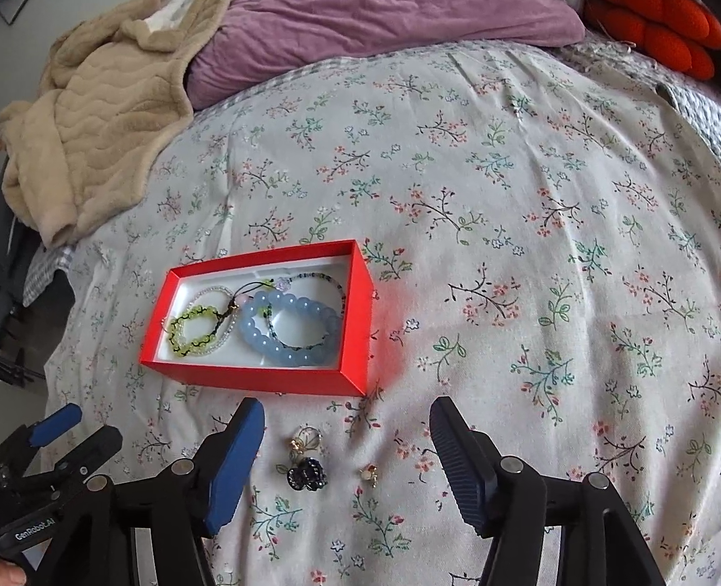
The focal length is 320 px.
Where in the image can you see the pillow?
[385,18]

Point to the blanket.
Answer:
(101,116)

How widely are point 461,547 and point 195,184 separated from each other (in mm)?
488

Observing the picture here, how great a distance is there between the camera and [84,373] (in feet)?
1.064

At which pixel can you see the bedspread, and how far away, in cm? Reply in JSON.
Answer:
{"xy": [539, 261], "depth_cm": 21.6}

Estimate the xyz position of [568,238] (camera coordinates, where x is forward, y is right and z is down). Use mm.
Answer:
(215, 168, -48)

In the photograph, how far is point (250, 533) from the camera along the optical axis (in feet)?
0.557

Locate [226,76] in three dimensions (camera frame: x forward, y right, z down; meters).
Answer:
(0.482, -0.256, -0.438)

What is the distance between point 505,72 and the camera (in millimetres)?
301

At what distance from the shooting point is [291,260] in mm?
235

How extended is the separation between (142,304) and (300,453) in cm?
27.9

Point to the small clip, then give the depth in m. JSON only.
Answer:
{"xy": [305, 474], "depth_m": 0.178}

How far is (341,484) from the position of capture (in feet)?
0.601

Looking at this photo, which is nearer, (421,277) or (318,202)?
(421,277)

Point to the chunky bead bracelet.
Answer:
[302,359]

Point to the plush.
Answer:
(669, 18)

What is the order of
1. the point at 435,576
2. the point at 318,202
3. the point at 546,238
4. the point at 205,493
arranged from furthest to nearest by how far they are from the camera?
the point at 318,202, the point at 546,238, the point at 435,576, the point at 205,493

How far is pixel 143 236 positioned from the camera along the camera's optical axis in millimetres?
407

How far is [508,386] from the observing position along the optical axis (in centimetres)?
18.2

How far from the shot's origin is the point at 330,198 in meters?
0.306

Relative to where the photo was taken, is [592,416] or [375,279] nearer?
[592,416]

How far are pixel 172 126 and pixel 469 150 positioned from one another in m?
0.549

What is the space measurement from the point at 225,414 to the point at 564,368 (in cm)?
25.3
